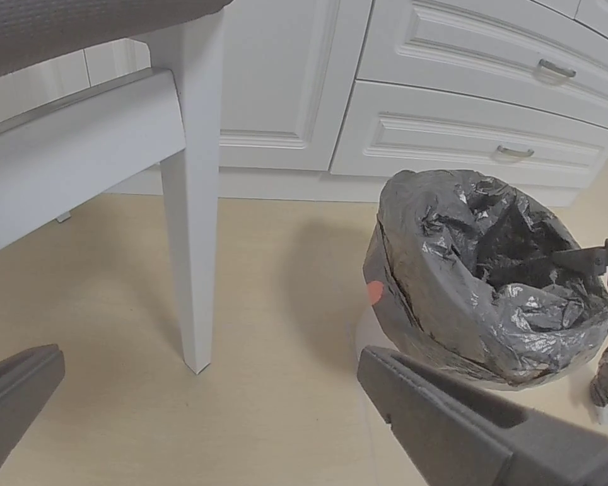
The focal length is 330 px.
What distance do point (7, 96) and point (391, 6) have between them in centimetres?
60.5

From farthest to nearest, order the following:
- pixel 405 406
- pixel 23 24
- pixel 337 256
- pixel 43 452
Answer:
pixel 337 256 > pixel 43 452 > pixel 405 406 > pixel 23 24

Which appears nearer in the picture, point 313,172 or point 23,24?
point 23,24

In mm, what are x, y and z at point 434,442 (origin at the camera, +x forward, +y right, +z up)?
(69, 31, -44)

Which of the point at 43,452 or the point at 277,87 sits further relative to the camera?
the point at 277,87

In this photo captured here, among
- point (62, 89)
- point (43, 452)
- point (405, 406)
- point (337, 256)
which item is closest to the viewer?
point (405, 406)

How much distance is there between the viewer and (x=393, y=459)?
15.50 inches

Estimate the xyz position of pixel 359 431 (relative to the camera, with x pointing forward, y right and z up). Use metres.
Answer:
(0.408, 0.081, -0.241)

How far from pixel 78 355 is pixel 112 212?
0.272 meters

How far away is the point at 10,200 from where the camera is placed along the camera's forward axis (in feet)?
0.261

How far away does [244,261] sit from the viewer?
1.742 feet

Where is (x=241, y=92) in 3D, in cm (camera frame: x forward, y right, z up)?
(44.1, -8.4, 22.0)

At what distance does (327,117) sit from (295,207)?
7.63 inches

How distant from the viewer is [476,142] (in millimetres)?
603

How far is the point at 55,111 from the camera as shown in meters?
0.084

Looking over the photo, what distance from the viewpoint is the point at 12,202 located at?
0.081m

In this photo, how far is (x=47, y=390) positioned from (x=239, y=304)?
41.2 centimetres

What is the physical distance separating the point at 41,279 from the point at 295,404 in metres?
0.421

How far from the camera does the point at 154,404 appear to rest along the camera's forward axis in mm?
362

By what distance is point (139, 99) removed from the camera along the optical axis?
0.109 m

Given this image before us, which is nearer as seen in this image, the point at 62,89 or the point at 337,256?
the point at 62,89

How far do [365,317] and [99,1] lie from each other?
1.691 ft

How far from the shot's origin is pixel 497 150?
2.070ft
